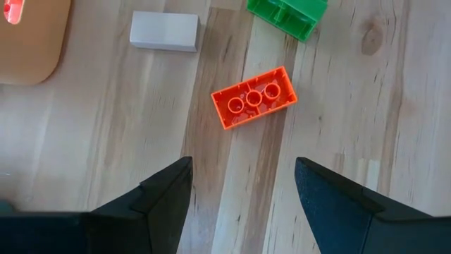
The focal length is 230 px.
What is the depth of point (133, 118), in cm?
21.2
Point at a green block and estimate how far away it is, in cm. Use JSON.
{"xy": [287, 14], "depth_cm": 20.5}
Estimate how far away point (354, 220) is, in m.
0.065
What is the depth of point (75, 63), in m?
0.220
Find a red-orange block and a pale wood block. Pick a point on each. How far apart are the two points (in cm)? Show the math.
Red-orange block: pixel (254, 98), depth ~ 19.3 cm
Pale wood block: pixel (163, 31), depth ~ 20.2 cm
Difference in the image plane ~ 10.0 cm
Depth difference = 20.2 - 19.3 = 0.9 cm
Distance = sqrt(difference in the image plane**2 + depth difference**2) = sqrt(10.0**2 + 0.9**2) = 10.0 cm
